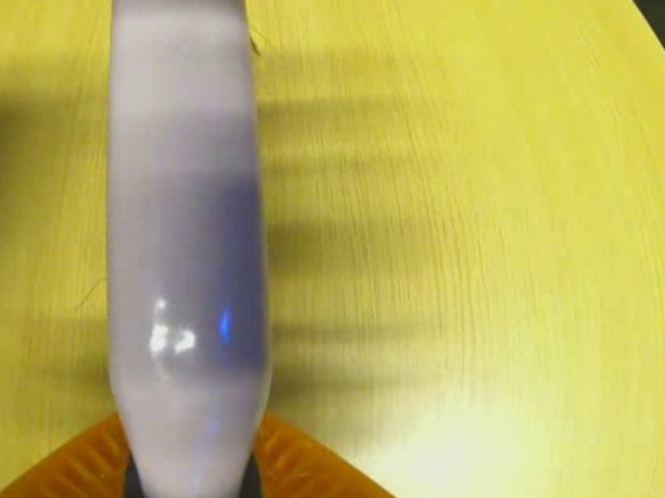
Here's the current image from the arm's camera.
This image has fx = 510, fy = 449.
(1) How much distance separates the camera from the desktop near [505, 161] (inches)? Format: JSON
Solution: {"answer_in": 9.0}
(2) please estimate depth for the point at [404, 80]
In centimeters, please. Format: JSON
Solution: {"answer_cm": 23.7}
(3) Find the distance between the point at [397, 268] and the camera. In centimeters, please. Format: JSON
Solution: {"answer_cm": 21.5}
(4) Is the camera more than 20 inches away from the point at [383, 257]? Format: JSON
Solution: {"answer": false}
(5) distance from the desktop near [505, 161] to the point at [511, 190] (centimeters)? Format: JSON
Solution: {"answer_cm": 1.7}
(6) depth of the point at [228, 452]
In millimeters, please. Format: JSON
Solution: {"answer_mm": 100}
